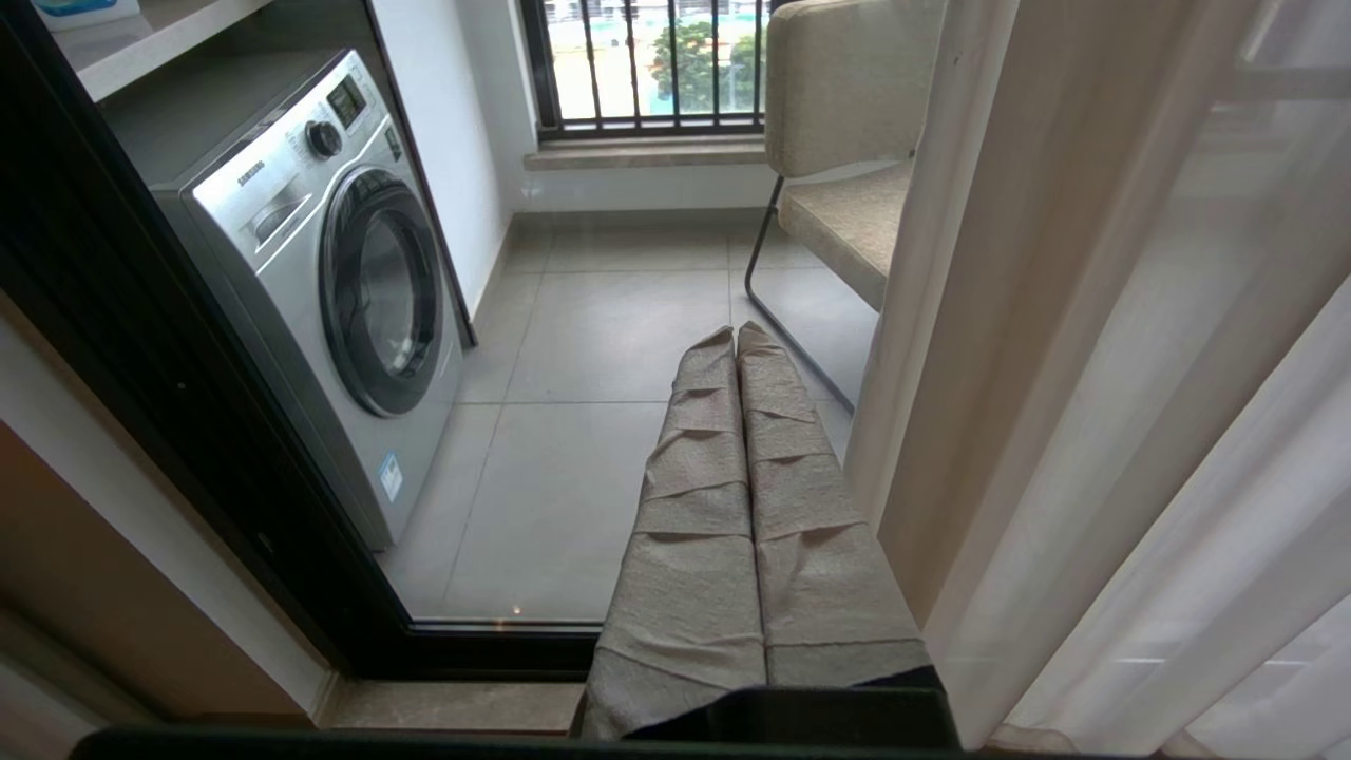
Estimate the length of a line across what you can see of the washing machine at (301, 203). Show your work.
Real size ≈ 80.7 cm
Edge pixels: (215, 58), (440, 435)
Size in the image = √((440 − 215)² + (435 − 58)²) = 439 px
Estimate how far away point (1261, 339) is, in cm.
41.4
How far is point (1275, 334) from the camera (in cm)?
40.8
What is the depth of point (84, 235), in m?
0.631
